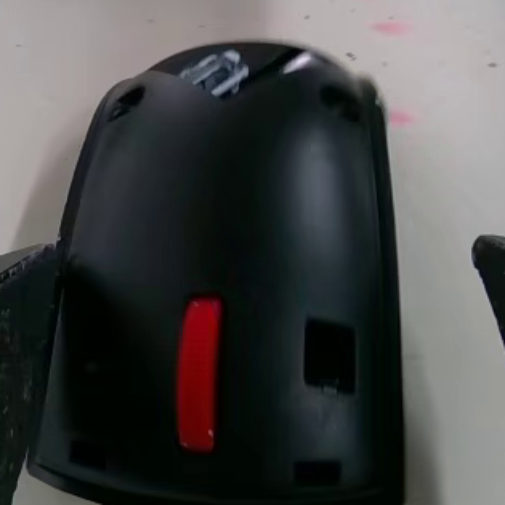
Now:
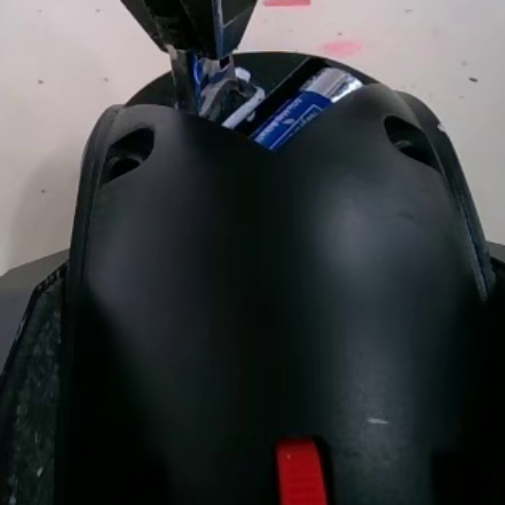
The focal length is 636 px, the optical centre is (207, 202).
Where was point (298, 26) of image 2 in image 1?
[359, 8]
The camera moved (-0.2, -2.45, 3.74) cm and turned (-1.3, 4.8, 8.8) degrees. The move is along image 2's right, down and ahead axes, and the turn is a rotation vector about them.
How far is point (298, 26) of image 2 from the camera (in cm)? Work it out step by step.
Match in image 1: (359, 8)
Lens distortion: small
Corrected for the turn = (359, 8) rotated by (1.3, -4.8, -8.8) degrees = (273, -22)
Disparity in y = -22 - 26 = -48 px
Pixels from centre = -22 - 202 = -224 px
Depth = (focal length · move down - pixels from centre · move ahead) / disparity = (636 · (-2.45) - (-224) · 3.74) / (-48) = (-1558.2 - (-837.76)) / (-48) = -720.44 / (-48) = 15.0 cm
